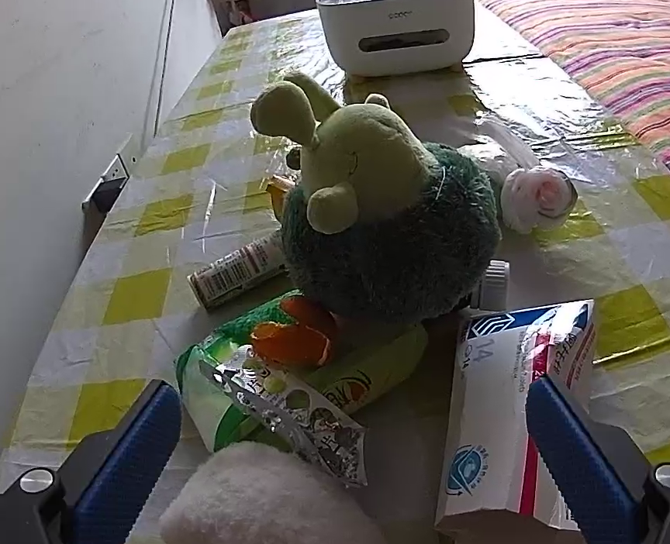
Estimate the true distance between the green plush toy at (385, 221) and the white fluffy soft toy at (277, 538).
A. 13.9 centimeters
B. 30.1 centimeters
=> A.
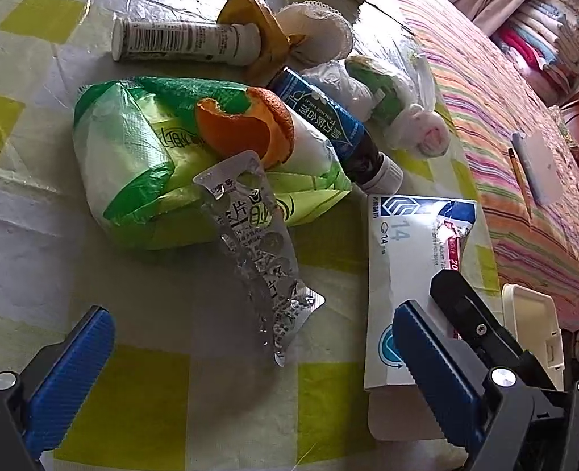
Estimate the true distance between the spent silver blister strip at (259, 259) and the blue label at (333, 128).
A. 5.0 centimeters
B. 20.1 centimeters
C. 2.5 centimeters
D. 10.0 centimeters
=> D.
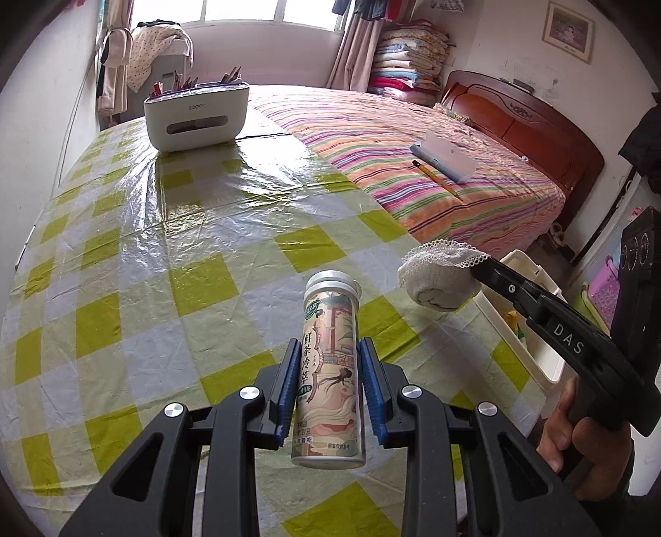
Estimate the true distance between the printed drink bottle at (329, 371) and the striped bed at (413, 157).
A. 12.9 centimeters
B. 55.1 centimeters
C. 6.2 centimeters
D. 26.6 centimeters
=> B.
